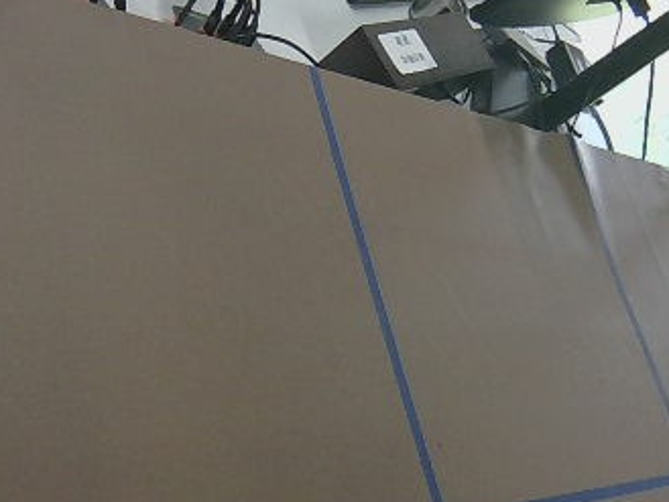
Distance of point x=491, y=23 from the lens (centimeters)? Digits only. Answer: 107.4
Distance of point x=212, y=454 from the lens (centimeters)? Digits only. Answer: 56.9
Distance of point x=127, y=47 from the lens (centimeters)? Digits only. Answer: 67.9
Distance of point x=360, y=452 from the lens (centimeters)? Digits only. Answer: 65.6
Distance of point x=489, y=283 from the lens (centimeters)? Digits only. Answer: 86.0
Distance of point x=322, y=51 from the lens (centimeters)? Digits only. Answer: 103.8
